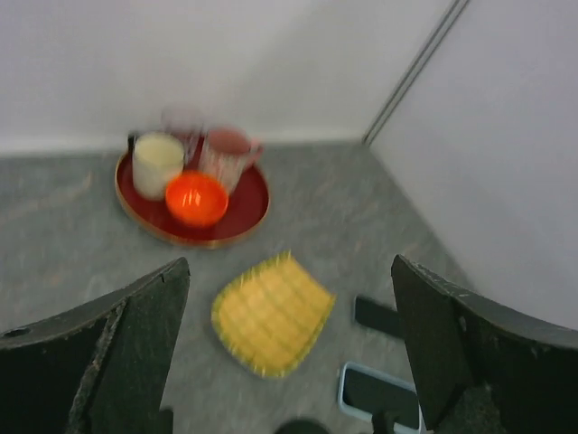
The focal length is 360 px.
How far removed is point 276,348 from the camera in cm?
57.5

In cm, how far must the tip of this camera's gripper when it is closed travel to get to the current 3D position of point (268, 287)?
49.7

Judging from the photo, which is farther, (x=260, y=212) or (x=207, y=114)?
(x=207, y=114)

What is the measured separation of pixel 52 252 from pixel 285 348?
39.7 centimetres

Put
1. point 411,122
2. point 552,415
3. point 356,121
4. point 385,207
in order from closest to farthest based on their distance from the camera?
point 552,415, point 385,207, point 411,122, point 356,121

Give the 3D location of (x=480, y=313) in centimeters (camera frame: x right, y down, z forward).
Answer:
(4.5, 2.3, 8.4)

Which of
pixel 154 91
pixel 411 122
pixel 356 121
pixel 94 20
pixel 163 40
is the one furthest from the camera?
pixel 356 121

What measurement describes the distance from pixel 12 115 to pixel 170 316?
0.682 metres

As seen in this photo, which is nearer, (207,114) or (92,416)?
(92,416)

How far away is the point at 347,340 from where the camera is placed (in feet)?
2.120

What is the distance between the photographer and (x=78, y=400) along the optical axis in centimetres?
7.3

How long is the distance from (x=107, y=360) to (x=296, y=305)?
56.6 centimetres

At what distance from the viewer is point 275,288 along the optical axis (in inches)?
25.06

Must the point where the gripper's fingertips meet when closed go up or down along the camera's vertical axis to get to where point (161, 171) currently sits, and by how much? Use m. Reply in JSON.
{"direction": "up", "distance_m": 0.099}

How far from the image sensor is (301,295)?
0.645 m

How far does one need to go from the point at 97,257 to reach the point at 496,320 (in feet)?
2.000

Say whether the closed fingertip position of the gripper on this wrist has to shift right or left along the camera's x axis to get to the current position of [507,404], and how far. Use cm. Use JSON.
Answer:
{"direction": "right", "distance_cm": 4.4}

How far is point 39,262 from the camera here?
530 millimetres

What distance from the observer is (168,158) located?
654mm

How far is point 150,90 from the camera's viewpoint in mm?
681

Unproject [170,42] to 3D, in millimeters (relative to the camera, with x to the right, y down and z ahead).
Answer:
(-220, -311, 623)

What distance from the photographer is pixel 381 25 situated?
805 millimetres

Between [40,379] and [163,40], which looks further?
[163,40]

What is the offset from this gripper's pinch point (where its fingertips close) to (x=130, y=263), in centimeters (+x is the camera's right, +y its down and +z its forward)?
(-26.9, 5.6, 43.4)

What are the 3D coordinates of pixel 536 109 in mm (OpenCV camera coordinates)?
(512, -228, 739)

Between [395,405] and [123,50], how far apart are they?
29.96 inches
